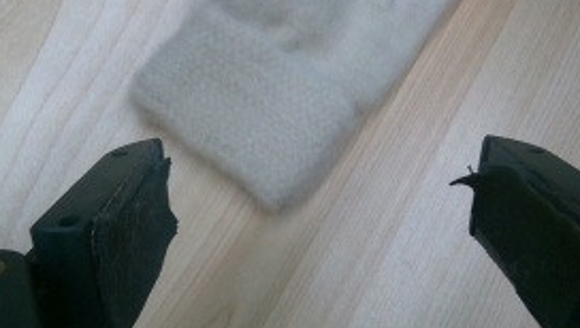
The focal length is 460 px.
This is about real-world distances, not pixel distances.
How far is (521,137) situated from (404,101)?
0.05 metres

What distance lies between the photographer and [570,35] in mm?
215

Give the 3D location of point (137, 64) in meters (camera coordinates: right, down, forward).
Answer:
(-0.061, -0.040, 0.186)

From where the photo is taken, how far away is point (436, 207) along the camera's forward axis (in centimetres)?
18.7

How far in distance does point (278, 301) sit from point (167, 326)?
41mm

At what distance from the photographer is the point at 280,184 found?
16.8 centimetres

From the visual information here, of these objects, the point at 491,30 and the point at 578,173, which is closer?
the point at 578,173

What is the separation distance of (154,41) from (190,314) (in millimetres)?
109

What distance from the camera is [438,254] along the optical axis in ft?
0.60

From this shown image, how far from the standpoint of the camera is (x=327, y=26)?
18.6cm

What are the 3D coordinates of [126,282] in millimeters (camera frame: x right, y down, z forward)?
(-29, 21, 82)

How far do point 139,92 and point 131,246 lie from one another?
0.10 m

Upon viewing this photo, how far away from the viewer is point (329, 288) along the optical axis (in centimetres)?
17.4

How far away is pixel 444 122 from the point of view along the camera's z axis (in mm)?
196

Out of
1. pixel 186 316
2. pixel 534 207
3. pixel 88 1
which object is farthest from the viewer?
pixel 88 1

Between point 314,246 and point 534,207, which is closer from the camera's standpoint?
point 534,207

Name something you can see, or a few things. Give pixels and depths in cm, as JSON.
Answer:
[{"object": "cuff", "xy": [267, 118], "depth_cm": 17.1}]

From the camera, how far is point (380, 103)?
195 millimetres
